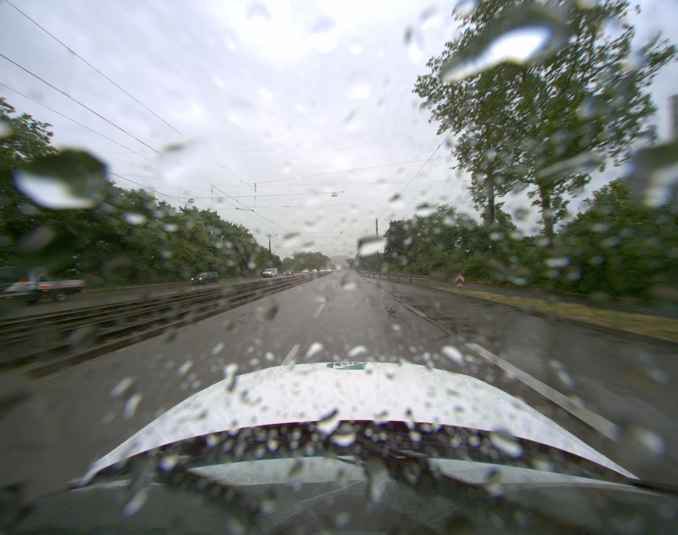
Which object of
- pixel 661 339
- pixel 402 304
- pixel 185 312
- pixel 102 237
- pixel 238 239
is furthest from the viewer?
pixel 238 239

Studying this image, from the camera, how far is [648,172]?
5.38 meters

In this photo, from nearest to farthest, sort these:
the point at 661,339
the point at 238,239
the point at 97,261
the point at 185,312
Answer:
the point at 661,339 → the point at 185,312 → the point at 97,261 → the point at 238,239

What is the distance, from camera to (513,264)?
56.0ft

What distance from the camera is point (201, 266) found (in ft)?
137

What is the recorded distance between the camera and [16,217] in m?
22.1

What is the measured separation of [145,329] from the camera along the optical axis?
22.3ft

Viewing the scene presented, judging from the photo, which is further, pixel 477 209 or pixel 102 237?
pixel 102 237

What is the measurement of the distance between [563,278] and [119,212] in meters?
37.8

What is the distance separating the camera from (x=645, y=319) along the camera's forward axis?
649 cm

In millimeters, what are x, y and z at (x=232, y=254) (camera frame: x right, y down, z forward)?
(-22969, -2321, 52392)

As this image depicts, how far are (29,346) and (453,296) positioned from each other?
1471 centimetres

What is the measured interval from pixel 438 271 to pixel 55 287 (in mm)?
29350

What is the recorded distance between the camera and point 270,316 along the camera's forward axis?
27.4 ft

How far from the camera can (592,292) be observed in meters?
11.3

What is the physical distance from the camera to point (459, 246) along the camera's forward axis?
28223mm

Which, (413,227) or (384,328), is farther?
(413,227)

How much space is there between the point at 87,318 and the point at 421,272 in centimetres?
2832

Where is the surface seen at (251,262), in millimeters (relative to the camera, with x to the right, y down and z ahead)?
(-21246, -820, 58469)

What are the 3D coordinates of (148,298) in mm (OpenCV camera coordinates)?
(-10762, 1778, 13998)

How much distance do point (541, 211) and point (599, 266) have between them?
469cm

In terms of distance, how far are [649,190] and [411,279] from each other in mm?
19534
